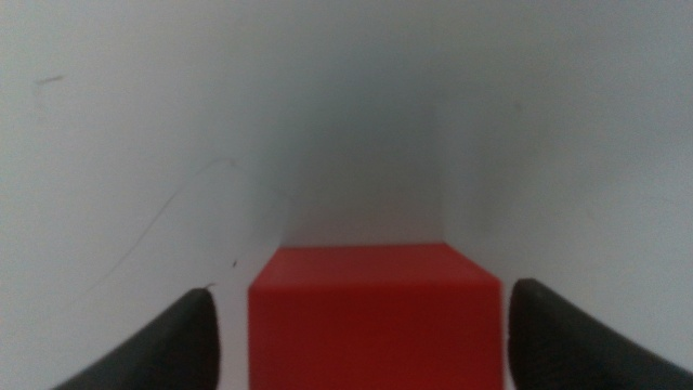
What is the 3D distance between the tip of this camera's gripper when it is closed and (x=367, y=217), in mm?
45

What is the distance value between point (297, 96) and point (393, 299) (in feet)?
0.25

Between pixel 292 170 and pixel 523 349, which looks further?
pixel 292 170

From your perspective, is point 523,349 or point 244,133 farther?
point 244,133

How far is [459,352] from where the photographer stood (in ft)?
0.36

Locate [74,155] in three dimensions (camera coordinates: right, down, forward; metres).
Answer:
(-0.084, -0.012, 0.153)

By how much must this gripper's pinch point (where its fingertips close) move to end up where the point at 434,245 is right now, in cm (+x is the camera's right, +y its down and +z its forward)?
(2.4, -1.5, 3.7)

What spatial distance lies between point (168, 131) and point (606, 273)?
0.15 meters

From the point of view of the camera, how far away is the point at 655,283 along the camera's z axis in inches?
6.37

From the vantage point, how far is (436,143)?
15.8 centimetres

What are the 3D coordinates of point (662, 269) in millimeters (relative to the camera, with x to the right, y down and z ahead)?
(104, 24, 162)

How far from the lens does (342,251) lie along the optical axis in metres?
0.15

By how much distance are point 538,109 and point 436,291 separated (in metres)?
0.08

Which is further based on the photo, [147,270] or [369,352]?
[147,270]

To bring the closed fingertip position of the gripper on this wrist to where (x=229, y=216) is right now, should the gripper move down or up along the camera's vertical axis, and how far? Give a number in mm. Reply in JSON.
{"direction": "up", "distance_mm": 24}

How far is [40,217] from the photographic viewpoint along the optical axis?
0.502 ft

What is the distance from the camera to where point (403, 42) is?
0.16m

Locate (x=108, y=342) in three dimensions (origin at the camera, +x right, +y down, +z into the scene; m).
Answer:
(-0.074, 0.046, 0.155)

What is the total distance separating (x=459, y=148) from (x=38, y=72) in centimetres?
13.4

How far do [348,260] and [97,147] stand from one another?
0.09 m

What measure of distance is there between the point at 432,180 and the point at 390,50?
44 mm

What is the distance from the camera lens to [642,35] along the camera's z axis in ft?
0.53

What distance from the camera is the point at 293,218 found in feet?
0.51

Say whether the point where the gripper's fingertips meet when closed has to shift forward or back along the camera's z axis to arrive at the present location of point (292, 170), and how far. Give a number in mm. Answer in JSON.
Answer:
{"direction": "forward", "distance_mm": 36}

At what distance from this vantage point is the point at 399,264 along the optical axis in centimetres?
13.2
